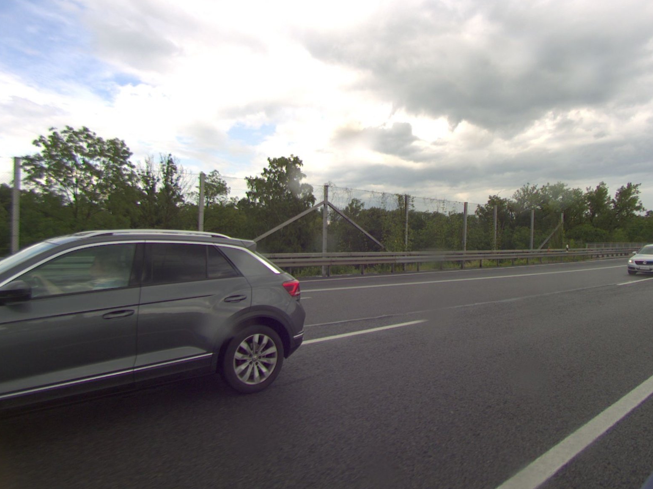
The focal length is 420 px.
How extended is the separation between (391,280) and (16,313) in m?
12.9

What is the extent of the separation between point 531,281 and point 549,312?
6.79 metres

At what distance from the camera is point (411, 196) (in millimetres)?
24261

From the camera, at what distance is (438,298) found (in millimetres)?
10580

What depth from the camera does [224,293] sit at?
13.0ft

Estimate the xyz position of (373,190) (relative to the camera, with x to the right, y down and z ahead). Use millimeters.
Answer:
(2536, -2778, 22406)

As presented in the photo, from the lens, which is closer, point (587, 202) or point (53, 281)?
point (53, 281)

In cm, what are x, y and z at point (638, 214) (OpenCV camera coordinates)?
(5798, -535, 7483)

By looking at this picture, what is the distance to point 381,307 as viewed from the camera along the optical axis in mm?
9198

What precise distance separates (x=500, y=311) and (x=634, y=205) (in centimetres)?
8517

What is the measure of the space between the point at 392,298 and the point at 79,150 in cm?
4055

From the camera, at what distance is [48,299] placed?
324 centimetres

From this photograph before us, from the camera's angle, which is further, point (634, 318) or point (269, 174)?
point (269, 174)

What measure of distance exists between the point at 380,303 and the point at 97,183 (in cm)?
3949

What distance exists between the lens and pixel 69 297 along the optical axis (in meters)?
3.35

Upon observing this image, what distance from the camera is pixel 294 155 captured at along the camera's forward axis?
188ft

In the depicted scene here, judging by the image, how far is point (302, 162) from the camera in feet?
186

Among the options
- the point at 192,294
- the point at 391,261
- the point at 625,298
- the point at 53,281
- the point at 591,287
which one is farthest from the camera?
the point at 391,261

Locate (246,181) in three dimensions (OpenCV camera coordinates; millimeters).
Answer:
(-11244, -8597, 60253)

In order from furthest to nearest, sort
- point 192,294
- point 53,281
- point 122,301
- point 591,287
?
1. point 591,287
2. point 53,281
3. point 192,294
4. point 122,301

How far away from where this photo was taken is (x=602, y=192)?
240 feet

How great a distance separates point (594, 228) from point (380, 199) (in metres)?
62.8
